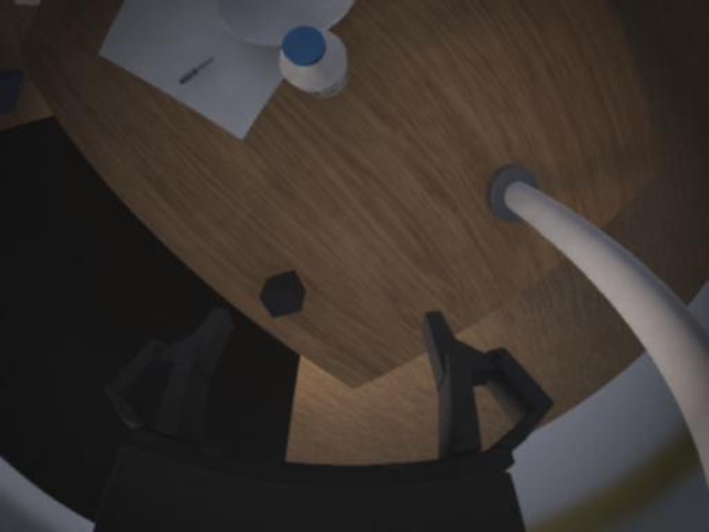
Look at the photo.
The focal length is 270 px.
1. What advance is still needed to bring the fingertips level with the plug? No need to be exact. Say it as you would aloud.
two hundred eighty-four millimetres
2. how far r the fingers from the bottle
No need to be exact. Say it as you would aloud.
one hundred seventy-five millimetres
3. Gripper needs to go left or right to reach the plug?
left
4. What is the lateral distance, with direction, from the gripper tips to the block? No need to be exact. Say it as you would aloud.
left ninety-one millimetres
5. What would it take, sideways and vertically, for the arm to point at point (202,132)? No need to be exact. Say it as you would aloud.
left one hundred ninety-nine millimetres, up sixty-six millimetres
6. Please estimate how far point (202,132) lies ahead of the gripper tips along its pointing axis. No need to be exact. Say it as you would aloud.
two hundred ninety-five millimetres
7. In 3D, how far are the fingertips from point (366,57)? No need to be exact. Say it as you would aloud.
three hundred thirty-three millimetres
